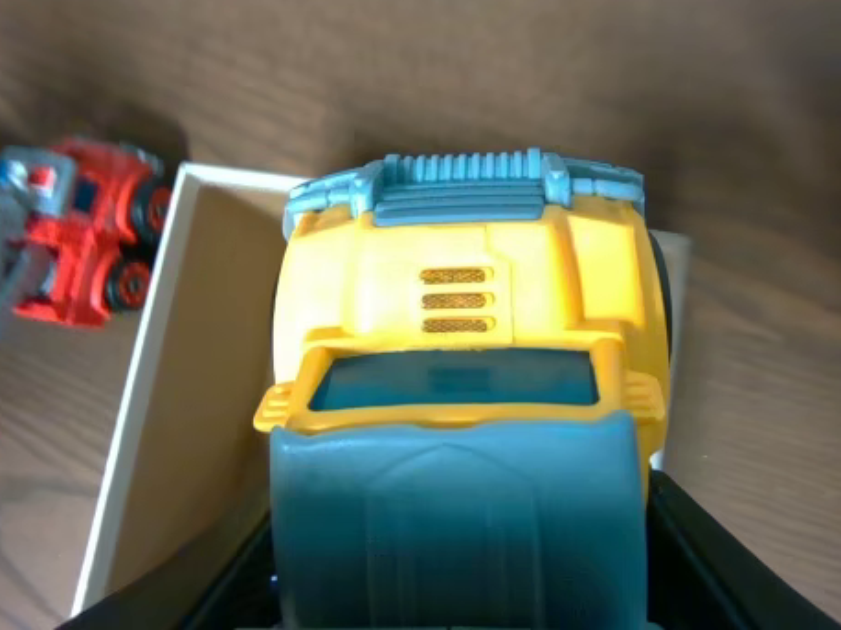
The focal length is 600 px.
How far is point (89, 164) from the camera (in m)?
0.291
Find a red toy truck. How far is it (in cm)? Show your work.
Location: (54, 226)
Opposite edges: (47, 150), (61, 322)
Apparent span = sqrt((61 - 47)^2 + (322 - 150)^2) = 173 px
Physical span: about 8.3 cm
Depth = focal length * physical span / apparent span = 600 * 8.3 / 173 = 28.8 cm
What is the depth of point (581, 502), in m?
0.068
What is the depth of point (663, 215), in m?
0.296
